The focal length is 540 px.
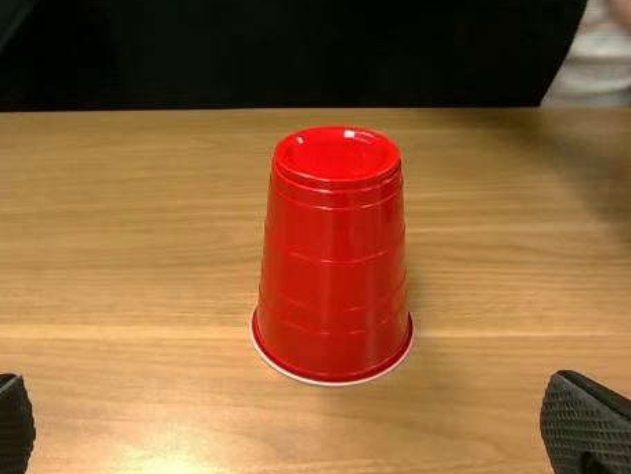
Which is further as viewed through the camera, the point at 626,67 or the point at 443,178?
the point at 626,67

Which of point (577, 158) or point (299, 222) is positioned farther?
point (577, 158)

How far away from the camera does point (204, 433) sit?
0.861 ft

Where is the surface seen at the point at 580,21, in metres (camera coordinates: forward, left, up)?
(0.610, -0.295, 0.240)

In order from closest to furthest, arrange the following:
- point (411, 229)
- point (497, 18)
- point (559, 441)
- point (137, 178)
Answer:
point (559, 441) → point (411, 229) → point (137, 178) → point (497, 18)

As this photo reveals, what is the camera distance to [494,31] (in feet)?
2.02

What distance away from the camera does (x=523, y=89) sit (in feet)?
2.14

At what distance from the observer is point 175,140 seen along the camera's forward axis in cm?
53.6

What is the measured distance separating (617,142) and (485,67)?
17.3 centimetres

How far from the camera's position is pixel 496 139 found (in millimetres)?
543

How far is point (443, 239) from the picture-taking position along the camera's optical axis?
1.315 feet

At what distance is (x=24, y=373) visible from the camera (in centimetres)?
28.8

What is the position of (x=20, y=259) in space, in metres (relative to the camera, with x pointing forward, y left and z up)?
(0.371, 0.210, -0.016)

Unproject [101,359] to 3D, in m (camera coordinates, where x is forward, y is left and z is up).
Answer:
(0.298, 0.120, -0.069)

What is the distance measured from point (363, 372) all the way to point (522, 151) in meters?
0.32

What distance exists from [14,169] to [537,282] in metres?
0.45

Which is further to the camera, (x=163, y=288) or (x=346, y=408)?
(x=163, y=288)

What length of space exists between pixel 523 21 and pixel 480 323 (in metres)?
0.43

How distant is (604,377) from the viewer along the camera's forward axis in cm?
29.7

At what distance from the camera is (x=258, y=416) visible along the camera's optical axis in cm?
27.1

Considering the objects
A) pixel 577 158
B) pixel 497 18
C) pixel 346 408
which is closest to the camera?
pixel 346 408

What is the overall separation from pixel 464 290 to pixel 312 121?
292 mm

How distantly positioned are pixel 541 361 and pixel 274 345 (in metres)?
0.15
